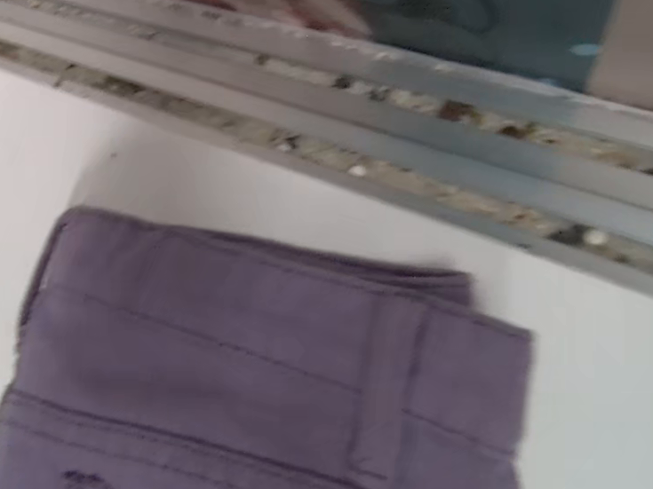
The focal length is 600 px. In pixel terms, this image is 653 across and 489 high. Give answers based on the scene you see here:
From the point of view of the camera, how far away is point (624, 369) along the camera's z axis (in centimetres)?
19.8

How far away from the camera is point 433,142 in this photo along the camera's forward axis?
0.271 meters

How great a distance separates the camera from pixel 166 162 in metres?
0.245

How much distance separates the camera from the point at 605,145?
26.5 cm

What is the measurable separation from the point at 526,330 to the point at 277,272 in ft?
0.268

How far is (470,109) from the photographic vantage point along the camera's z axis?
28.1 centimetres

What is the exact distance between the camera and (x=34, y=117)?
0.876ft

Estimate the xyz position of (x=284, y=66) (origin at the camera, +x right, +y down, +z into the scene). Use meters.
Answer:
(-0.024, -0.081, 0.304)

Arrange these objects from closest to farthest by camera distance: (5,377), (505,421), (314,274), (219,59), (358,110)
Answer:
(505,421)
(314,274)
(5,377)
(358,110)
(219,59)

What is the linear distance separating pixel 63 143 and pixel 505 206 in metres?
0.186

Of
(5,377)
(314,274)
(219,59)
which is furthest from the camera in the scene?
(219,59)

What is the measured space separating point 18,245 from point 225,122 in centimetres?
10.9

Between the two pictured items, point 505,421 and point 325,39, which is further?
point 325,39

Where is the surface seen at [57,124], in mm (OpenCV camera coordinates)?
(-126, -53, 263)

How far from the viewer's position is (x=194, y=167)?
0.242 meters

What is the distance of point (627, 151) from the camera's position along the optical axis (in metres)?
0.262

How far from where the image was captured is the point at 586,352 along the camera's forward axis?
0.200 m

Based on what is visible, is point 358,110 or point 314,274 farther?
point 358,110

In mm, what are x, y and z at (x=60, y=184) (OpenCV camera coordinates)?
(-121, -26, 256)

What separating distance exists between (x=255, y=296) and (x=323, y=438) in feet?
0.174

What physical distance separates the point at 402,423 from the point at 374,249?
0.185ft

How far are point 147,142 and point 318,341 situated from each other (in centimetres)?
10.9

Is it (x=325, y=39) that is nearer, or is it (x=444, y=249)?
(x=444, y=249)
